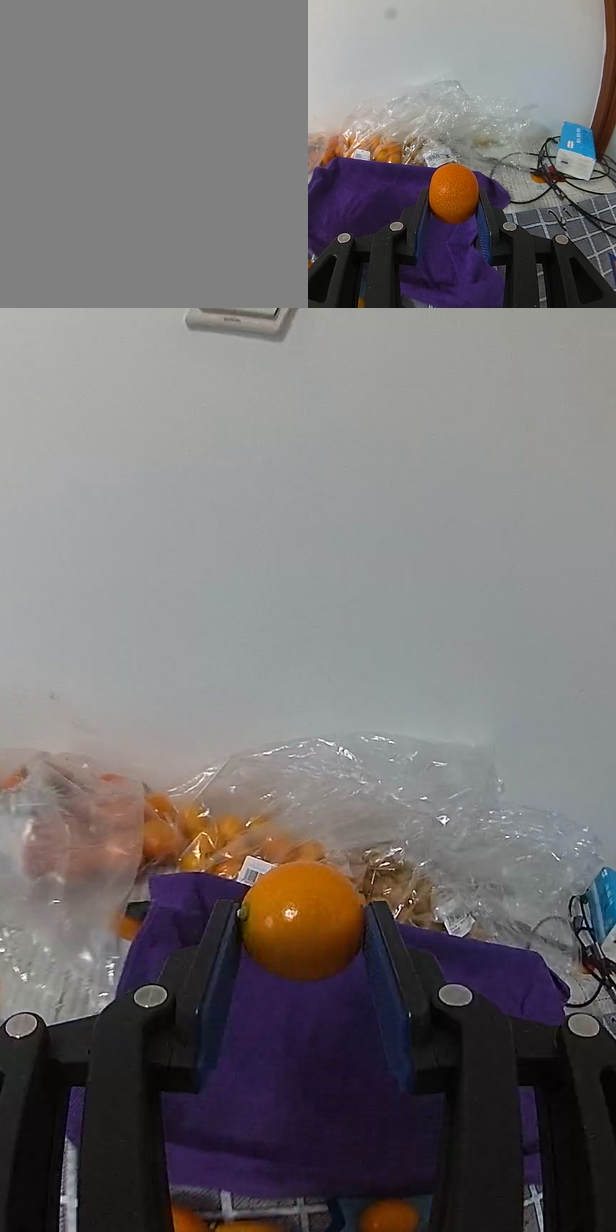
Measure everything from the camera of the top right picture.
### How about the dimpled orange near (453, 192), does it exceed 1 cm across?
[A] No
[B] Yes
[B]

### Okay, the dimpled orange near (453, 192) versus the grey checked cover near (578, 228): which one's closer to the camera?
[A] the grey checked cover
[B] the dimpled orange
[B]

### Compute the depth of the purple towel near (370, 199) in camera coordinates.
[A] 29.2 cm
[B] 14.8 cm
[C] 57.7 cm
[A]

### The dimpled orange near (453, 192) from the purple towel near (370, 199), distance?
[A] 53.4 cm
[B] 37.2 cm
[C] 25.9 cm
[C]

